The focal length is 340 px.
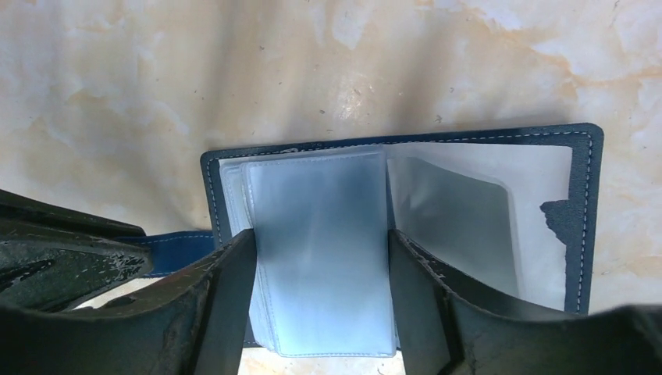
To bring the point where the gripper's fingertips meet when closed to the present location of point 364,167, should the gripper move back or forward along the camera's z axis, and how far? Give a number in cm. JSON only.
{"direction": "back", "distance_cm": 1.8}

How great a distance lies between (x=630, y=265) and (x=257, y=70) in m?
0.177

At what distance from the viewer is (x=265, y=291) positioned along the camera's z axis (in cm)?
15.1

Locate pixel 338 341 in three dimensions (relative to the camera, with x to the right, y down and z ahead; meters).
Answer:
(0.003, 0.070, 0.154)

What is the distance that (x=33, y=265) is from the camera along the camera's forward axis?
0.114 metres

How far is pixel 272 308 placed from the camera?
0.153 metres

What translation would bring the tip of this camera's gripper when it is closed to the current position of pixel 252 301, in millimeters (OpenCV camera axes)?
(-33, 32, 9)

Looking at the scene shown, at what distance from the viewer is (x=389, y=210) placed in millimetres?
139

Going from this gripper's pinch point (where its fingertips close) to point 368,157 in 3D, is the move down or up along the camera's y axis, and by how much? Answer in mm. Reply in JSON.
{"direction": "up", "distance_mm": 33}

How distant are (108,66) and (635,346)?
7.59 inches

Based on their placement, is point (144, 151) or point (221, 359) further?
point (144, 151)

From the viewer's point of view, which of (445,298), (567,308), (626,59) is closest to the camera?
(445,298)

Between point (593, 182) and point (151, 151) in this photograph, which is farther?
point (151, 151)

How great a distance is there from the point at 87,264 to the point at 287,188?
3.19 inches

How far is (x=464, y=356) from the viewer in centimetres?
6.4

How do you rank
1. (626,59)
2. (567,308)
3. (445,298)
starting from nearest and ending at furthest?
(445,298) < (626,59) < (567,308)

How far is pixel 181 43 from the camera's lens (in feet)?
0.474

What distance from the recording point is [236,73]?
14.4cm

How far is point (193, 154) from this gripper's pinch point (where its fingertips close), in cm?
7.2

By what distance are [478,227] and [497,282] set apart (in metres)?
0.027

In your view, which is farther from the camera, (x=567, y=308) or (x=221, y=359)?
(x=567, y=308)

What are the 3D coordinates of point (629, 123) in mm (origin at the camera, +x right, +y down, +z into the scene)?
(112, -25, 125)

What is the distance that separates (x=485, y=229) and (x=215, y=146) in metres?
0.124

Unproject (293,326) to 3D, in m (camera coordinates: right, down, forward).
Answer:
(-0.017, 0.063, 0.155)

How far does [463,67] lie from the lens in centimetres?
12.9

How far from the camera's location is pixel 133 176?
0.548 feet

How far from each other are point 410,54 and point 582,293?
125 mm
